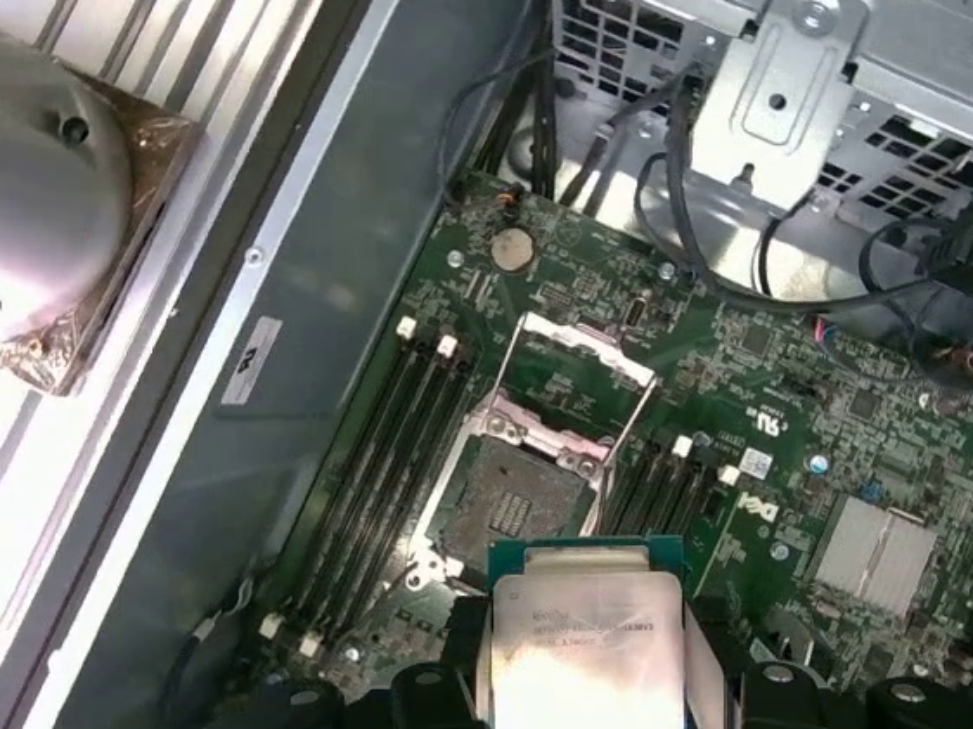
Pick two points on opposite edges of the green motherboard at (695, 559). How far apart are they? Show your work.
Real size: about 30.5 cm
Edge pixels: (351, 404), (959, 678)
Size in the image = sqrt((959 - 351)^2 + (678 - 404)^2) = 667 px
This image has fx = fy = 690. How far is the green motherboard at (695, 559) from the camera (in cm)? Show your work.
Depth = focal length * real size / size in the image = 690 * 30.5 / 667 = 31.6 cm
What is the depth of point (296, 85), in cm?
18.2
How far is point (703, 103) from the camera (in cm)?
25.1
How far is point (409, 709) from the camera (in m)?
0.100
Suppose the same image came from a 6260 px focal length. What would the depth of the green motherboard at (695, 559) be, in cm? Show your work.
Depth = focal length * real size / size in the image = 6260 * 30.5 / 667 = 286.3 cm
